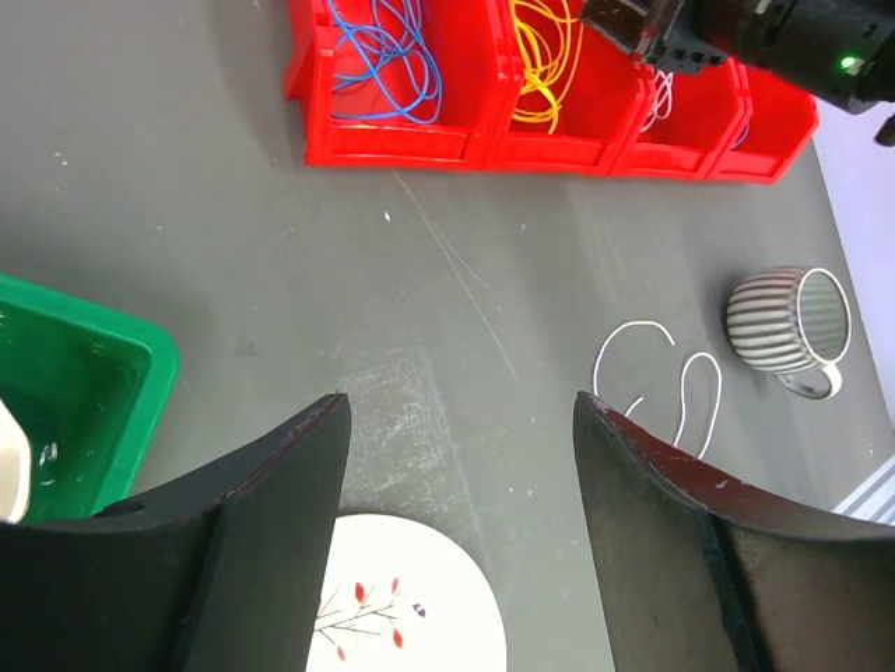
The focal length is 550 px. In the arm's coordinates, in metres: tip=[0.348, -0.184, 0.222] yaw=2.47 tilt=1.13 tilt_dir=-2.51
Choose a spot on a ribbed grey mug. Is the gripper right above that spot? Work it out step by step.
Ribbed grey mug: pixel (788, 314)
Going straight down, the gripper lands at: (293, 426)
Gap right in the image: about 0.398 m
Gap up in the image: about 0.098 m
Image right, in the arm's axes = (cos(yaw), sin(yaw)) = (cos(2.47), sin(2.47)) = (-0.783, 0.622)
Image up, in the arm's axes = (-sin(yaw), cos(yaw)) = (-0.622, -0.783)
Move = gap right * image right + gap up * image up = 0.398 * (-0.783, 0.622) + 0.098 * (-0.622, -0.783) = (-0.373, 0.171) m
Target = tip + move = (0.348, -0.184) + (-0.373, 0.171) = (-0.025, -0.013) m
Distance to move = sqrt((-0.373)^2 + 0.171^2) = 0.410 m
Lined up (within 0.02 m)? 0.410 >= 0.02, so no
